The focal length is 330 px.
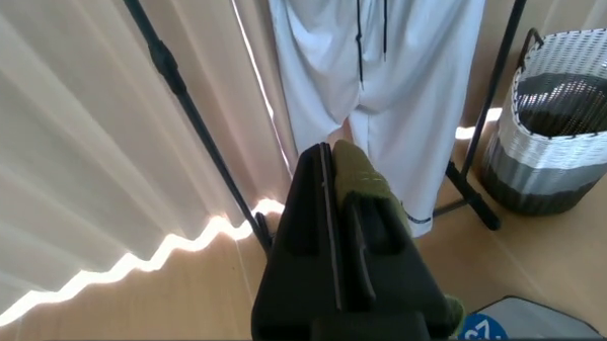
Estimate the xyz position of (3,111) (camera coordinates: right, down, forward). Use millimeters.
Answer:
(-582, -114, 635)

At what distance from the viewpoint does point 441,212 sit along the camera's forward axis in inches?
44.63

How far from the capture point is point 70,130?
2.295 feet

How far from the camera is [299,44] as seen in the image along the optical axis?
61.7cm

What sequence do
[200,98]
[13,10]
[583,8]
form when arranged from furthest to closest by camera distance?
[583,8], [200,98], [13,10]

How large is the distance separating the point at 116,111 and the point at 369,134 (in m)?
0.551

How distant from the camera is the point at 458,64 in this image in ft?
1.415

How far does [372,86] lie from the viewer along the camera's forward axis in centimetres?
56.0

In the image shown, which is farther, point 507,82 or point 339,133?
point 507,82

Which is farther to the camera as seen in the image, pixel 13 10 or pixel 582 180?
pixel 582 180

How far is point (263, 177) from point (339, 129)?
13.24 inches

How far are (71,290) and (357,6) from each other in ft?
4.270

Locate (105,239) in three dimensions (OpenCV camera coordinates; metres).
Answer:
(-0.604, 0.211, 1.002)

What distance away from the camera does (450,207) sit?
1.135 m

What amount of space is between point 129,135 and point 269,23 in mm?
416

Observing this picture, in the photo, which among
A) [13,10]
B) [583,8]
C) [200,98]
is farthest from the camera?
[583,8]

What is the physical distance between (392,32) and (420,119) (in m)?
0.167

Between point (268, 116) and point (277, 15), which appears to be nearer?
point (277, 15)

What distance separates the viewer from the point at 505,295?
0.964m

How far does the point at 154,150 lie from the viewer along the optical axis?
826 mm

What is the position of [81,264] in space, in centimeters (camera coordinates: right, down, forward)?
(-72.0, 30.6, 106.2)

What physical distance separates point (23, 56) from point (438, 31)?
2.227ft

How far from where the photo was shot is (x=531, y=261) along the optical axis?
3.314 ft
